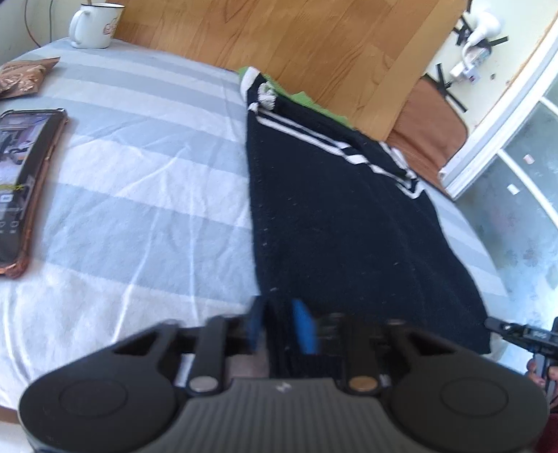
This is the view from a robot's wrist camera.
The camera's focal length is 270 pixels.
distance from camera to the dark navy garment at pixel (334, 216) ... 25.2 cm
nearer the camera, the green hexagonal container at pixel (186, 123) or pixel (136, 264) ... Not in the image
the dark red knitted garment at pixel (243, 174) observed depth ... Not in the image
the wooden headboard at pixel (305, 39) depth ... 50.0 cm
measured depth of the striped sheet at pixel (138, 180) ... 18.4 cm
